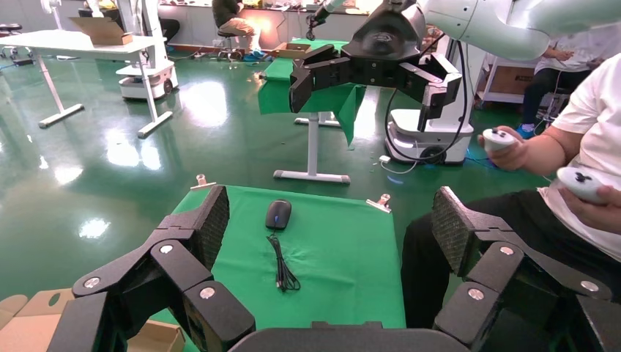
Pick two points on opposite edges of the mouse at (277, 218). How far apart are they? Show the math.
Physical size: about 8.3 cm
Edge pixels: (275, 230), (282, 199)
Size in the image = sqrt((282 - 275)^2 + (230 - 199)^2) = 32 px
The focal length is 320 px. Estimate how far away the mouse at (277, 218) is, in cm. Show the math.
Depth = focal length * physical size / size in the image = 320 * 8.3 / 32 = 83.0 cm
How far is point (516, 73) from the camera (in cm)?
326.0
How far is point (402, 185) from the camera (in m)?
2.21
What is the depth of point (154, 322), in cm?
54.2
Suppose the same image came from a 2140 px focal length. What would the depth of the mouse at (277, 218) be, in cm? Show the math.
Depth = focal length * physical size / size in the image = 2140 * 8.3 / 32 = 555.1 cm
